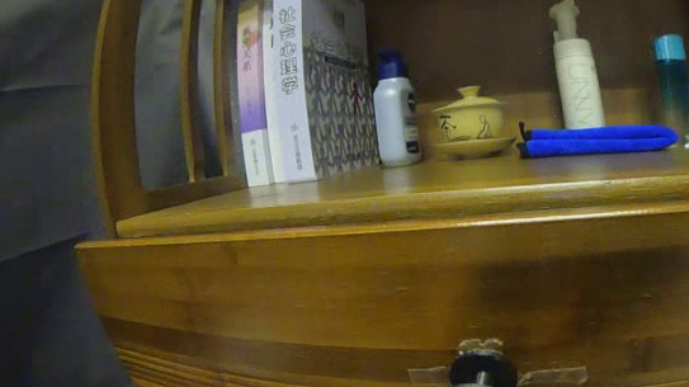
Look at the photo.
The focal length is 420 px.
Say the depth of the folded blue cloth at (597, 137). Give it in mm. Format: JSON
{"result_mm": 305}

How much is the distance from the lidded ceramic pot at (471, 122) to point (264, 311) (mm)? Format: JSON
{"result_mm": 283}

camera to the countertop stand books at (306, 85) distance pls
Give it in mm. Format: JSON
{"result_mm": 378}

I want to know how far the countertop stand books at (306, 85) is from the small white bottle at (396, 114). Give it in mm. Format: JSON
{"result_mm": 98}

